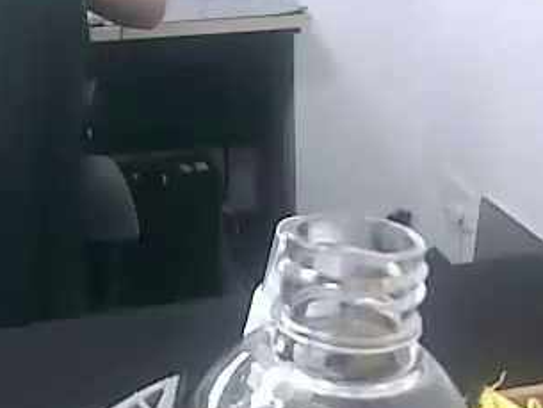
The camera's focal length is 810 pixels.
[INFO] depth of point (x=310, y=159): 181 centimeters
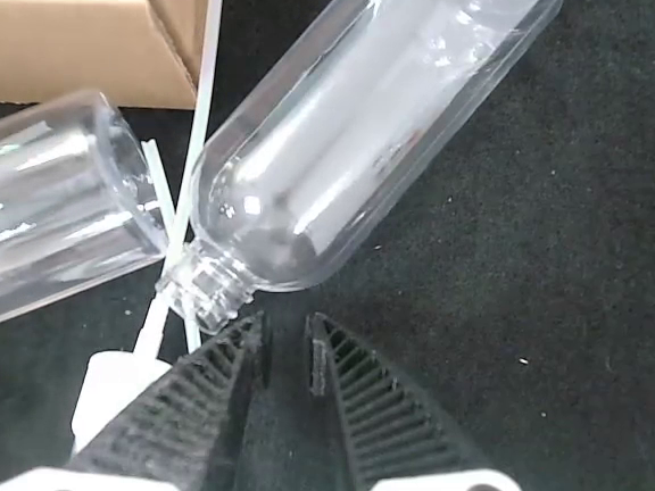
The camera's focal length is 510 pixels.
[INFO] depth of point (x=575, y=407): 14 centimeters
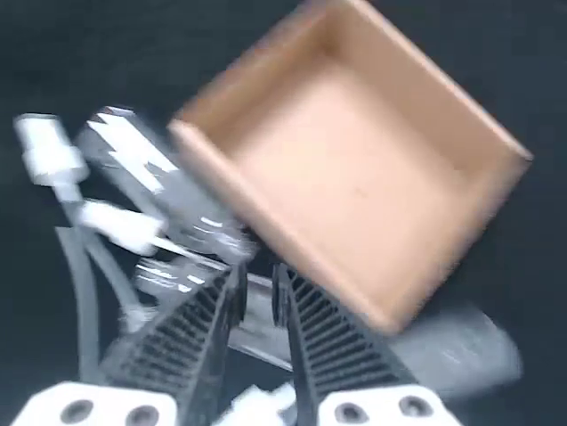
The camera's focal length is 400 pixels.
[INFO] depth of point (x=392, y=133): 30 centimeters
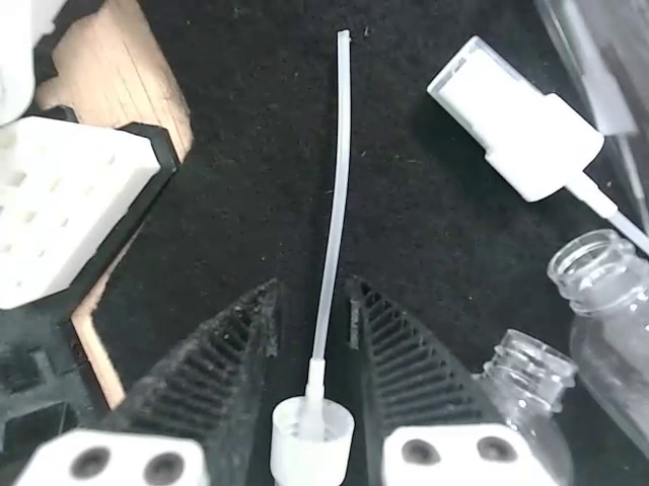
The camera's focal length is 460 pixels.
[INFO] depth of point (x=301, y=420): 12 centimeters
